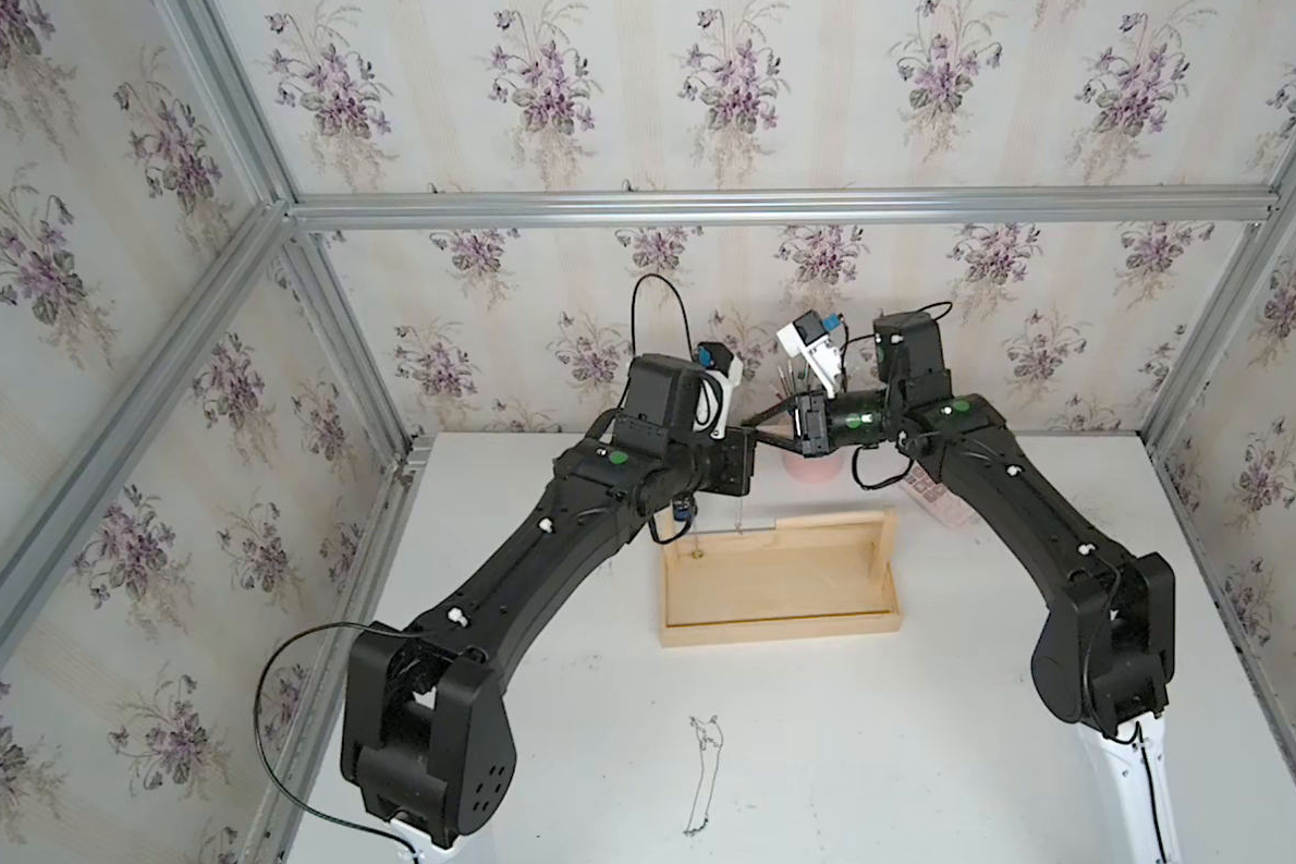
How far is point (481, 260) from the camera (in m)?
1.040
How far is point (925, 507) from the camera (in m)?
1.144
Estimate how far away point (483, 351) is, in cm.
114.4
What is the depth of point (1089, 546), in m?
0.613
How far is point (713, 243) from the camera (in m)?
1.034
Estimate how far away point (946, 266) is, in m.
1.067
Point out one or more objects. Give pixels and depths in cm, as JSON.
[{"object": "wooden jewelry display stand", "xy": [834, 579], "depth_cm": 106.3}]
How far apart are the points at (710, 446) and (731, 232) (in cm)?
39.0
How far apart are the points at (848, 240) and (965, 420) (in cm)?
42.0
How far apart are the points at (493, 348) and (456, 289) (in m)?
0.105
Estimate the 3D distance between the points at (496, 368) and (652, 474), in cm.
62.9
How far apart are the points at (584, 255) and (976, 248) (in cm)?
51.7
